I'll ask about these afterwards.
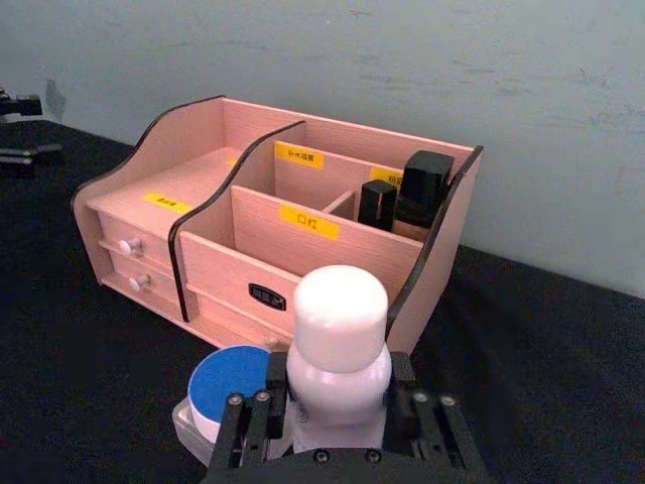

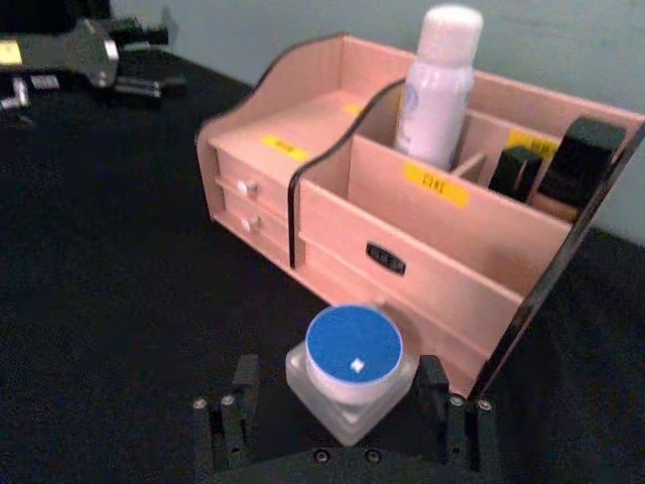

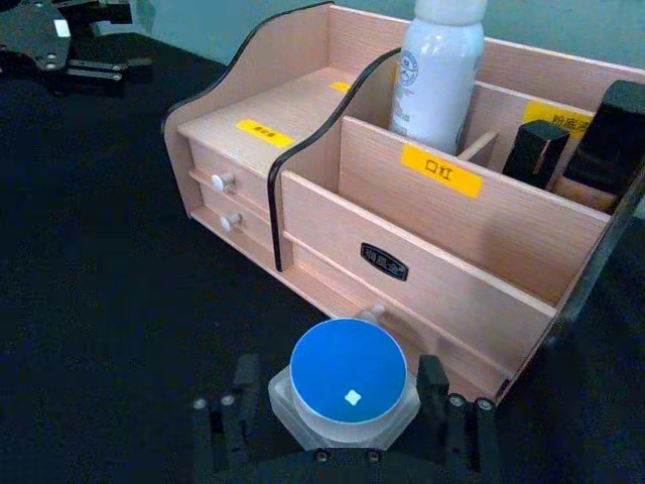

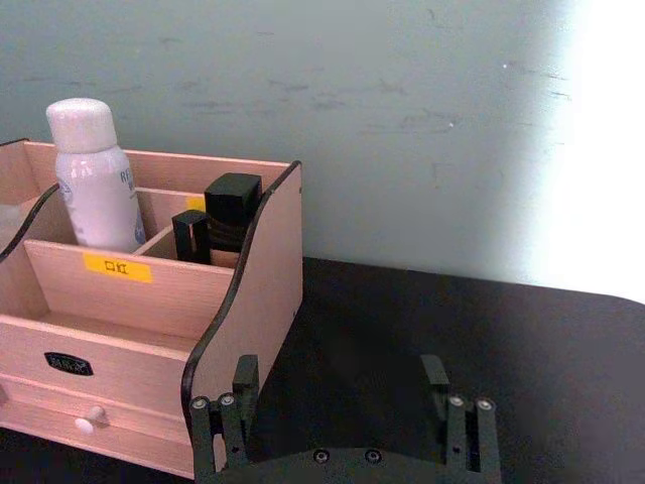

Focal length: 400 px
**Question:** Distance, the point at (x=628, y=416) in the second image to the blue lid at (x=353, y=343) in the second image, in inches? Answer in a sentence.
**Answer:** Taking depth into account, the point at (x=628, y=416) in the second image and the blue lid at (x=353, y=343) in the second image are 7.3 in apart.

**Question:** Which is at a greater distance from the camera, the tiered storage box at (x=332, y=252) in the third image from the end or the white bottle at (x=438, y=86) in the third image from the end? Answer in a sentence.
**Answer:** Out of the tiered storage box at (x=332, y=252) in the third image from the end and the white bottle at (x=438, y=86) in the third image from the end, the one further from the camera is the tiered storage box.

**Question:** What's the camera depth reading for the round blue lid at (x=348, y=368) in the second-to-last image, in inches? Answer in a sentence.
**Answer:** The distance from the camera to the round blue lid at (x=348, y=368) in the second-to-last image is 7.0 in.

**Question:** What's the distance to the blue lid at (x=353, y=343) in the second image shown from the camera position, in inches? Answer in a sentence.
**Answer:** From where the picture was taken, the blue lid at (x=353, y=343) in the second image shown is about 8.6 in away.

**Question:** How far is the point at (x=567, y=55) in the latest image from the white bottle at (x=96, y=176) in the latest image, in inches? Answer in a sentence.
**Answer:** The Euclidean distance from the point at (x=567, y=55) in the latest image to the white bottle at (x=96, y=176) in the latest image measures 14.6 in.

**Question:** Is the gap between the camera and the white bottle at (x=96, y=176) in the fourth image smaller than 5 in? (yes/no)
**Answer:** No

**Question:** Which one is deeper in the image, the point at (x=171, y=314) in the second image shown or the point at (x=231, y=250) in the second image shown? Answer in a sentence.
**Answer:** Seen from the camera, of the point at (x=231, y=250) in the second image shown and the point at (x=171, y=314) in the second image shown the further one is the point at (x=231, y=250) in the second image shown.

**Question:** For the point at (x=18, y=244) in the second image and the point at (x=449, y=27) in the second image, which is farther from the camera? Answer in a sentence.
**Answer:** Ranking the point at (x=18, y=244) in the second image and the point at (x=449, y=27) in the second image by depth, the farther comes out as the point at (x=18, y=244) in the second image.

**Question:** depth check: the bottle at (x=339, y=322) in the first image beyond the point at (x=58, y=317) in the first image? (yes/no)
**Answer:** No

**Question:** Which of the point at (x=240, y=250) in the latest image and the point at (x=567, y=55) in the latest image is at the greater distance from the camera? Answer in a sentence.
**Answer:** Between the point at (x=240, y=250) in the latest image and the point at (x=567, y=55) in the latest image, the more distant from the lens is the point at (x=567, y=55) in the latest image.

